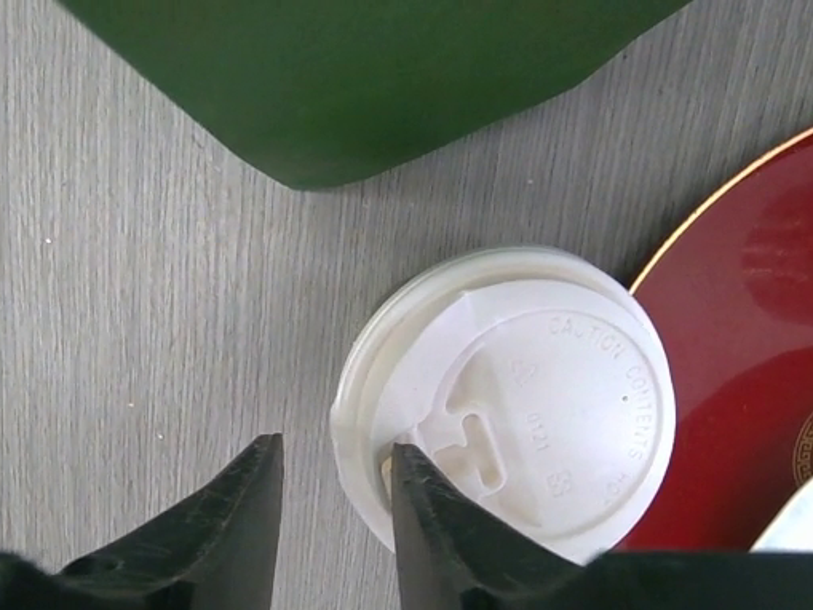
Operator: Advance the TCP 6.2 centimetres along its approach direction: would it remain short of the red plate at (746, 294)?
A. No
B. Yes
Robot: B
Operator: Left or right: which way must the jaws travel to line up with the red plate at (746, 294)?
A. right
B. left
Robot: A
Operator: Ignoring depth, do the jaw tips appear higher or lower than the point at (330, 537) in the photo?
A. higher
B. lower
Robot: A
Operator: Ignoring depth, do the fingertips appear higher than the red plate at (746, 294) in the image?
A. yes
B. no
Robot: B
